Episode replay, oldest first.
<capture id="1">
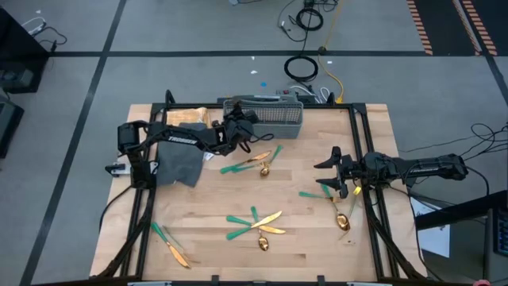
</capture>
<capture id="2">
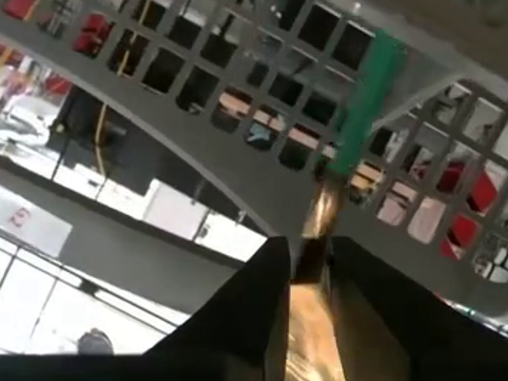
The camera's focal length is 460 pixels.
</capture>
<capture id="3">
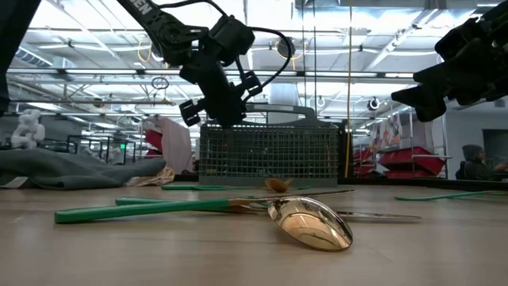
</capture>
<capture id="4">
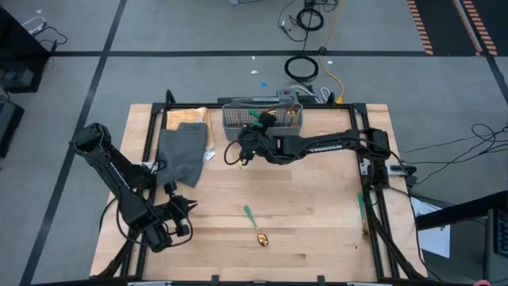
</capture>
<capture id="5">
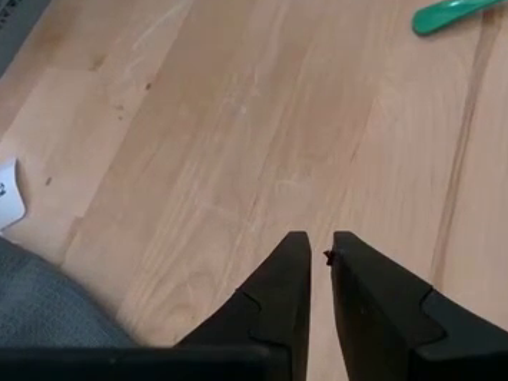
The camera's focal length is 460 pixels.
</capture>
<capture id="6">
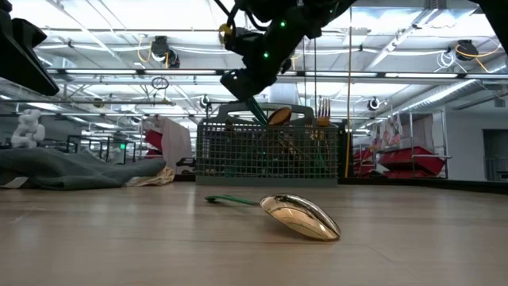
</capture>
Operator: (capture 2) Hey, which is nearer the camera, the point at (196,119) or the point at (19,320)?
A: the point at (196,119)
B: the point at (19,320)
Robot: A
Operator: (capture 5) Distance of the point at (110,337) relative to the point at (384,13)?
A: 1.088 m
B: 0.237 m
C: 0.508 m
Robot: B
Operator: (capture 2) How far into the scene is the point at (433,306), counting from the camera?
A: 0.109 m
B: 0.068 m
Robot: B
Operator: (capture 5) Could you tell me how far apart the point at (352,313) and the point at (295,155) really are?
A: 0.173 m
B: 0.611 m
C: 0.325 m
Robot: A
